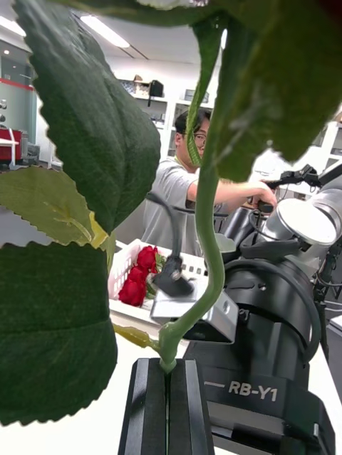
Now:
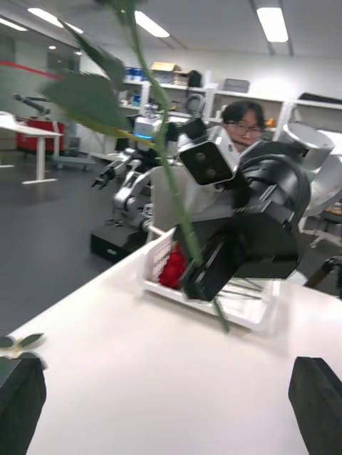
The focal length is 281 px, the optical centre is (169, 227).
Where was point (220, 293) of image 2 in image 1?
hidden
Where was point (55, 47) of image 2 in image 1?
[10, 52]
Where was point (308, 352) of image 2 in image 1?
hidden
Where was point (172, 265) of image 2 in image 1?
[133, 280]
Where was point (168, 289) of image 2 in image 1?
[130, 307]
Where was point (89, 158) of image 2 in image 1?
[49, 168]
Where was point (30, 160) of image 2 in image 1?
out of view
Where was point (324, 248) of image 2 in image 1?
hidden
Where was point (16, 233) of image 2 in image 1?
out of view
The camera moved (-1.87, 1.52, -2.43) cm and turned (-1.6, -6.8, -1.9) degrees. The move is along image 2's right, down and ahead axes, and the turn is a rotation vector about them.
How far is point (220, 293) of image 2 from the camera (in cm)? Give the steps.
Match in image 1: hidden, so can't triangulate
Depth by eye ~ 83.0 cm
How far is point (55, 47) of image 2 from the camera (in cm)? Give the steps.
Match in image 1: (10, 52)
Lens distortion: too large to triangulate
Depth by eye ~ 475.7 cm
